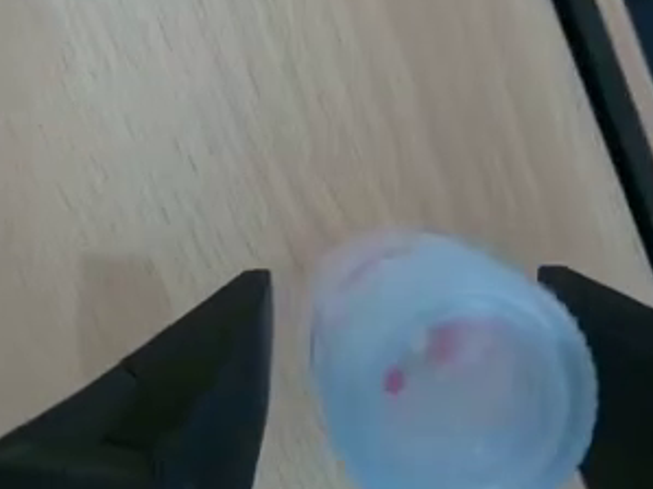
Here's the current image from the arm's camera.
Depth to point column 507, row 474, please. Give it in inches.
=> About 3.2 in.
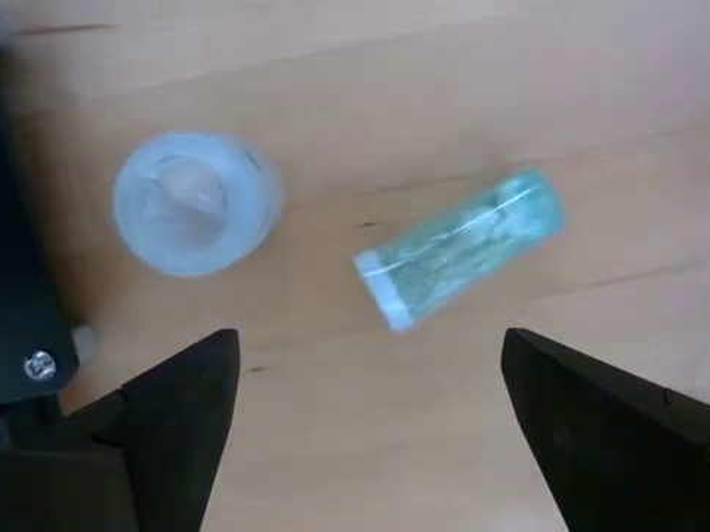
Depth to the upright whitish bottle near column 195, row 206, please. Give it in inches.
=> About 4.0 in.
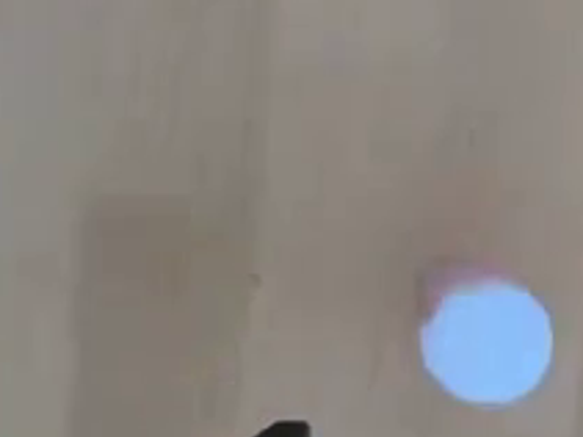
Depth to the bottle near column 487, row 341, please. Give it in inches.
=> About 7.2 in.
